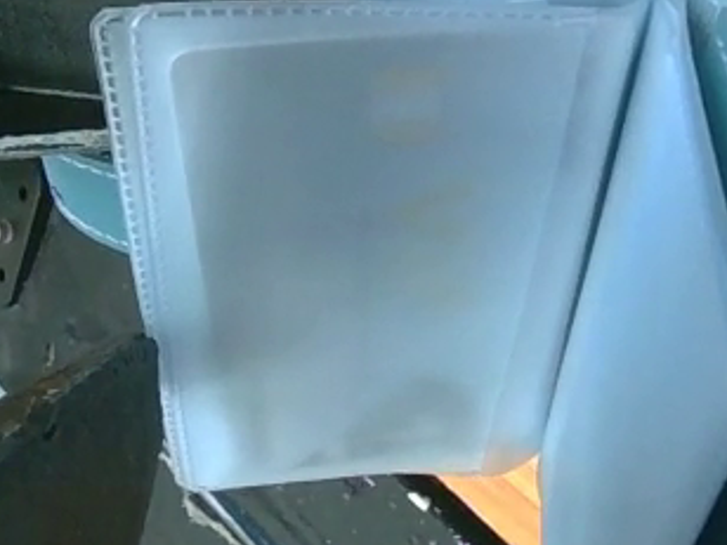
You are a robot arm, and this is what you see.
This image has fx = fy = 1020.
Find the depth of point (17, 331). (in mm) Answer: 446
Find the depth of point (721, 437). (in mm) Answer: 84
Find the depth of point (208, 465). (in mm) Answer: 152
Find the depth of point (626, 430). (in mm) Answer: 109
